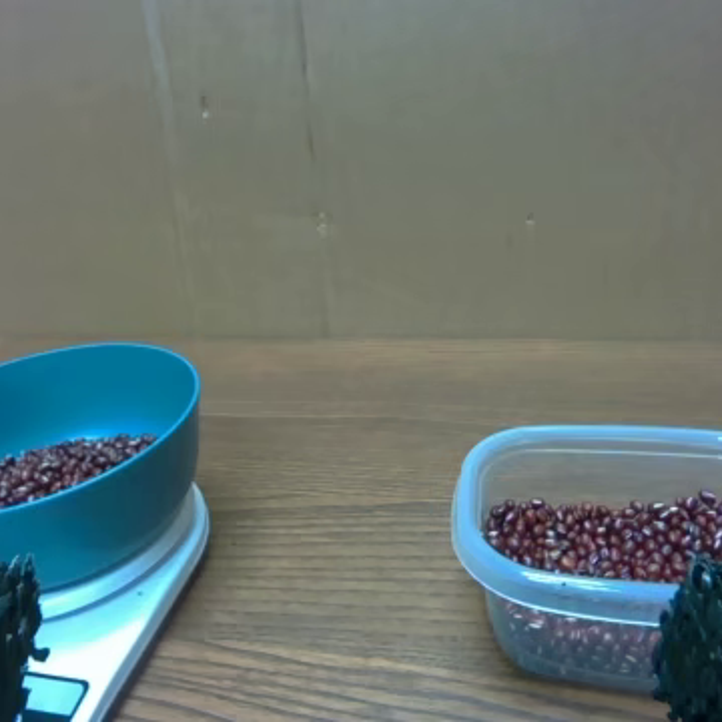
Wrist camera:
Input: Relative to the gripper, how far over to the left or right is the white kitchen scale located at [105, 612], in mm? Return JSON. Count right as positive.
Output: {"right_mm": -124}
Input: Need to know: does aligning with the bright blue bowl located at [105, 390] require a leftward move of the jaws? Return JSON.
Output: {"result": true}
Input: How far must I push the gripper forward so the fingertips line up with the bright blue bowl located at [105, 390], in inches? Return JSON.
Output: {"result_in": 11.3}
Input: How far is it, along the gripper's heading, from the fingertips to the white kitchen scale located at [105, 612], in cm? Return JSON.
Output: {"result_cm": 16.0}
